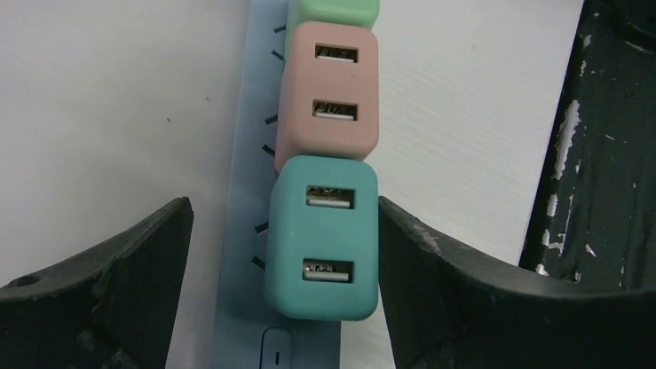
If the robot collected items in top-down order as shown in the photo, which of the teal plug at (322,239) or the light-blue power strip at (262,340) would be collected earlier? the teal plug
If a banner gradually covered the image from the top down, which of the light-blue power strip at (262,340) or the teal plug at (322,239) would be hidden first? the teal plug
